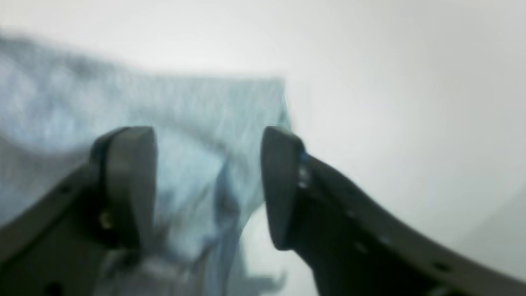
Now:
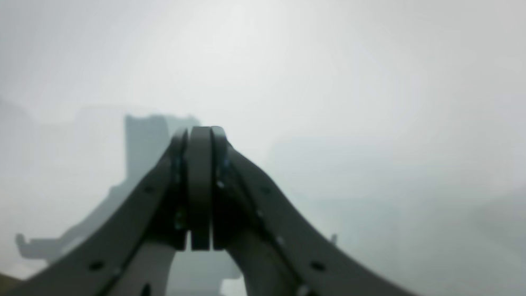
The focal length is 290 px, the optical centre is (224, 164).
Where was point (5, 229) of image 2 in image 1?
out of view
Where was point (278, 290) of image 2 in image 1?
on the gripper
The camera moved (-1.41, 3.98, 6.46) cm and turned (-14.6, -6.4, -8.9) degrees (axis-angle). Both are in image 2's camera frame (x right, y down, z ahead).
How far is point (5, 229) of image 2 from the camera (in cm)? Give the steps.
Same point in image 1: out of view, so can't triangulate
Depth ≈ 15.3 cm
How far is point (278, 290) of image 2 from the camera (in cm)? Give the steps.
Same point in image 1: it moves with the camera, so can't triangulate
Depth ≈ 6.5 cm
